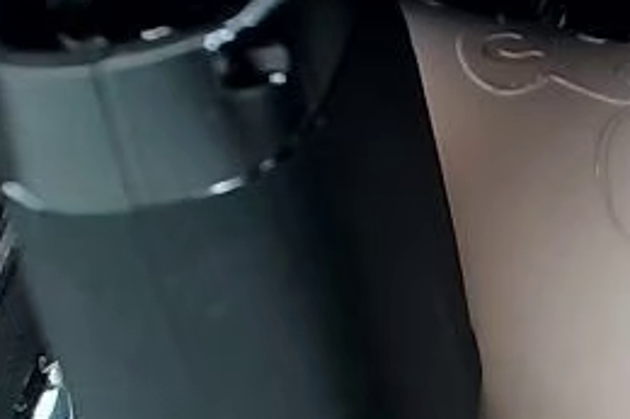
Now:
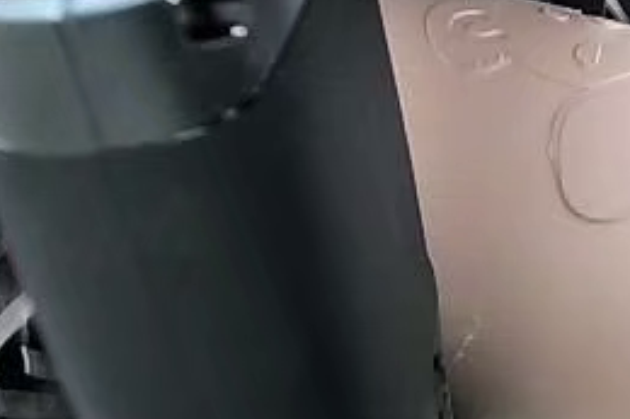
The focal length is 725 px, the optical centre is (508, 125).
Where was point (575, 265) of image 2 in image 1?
moved
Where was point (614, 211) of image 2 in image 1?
moved
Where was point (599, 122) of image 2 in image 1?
moved
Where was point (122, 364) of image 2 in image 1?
on the gripper
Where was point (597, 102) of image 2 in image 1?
moved
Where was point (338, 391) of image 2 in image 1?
on the gripper
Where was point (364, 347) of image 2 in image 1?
on the gripper
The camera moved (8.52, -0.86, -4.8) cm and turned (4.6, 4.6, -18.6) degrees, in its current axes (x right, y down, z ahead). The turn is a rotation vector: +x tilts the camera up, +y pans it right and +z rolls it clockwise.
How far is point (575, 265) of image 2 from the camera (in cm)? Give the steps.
Same point in image 1: it moved, so can't triangulate
Estimated depth ≈ 8.8 cm
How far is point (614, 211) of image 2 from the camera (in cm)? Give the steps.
Same point in image 1: it moved, so can't triangulate
Estimated depth ≈ 8.8 cm
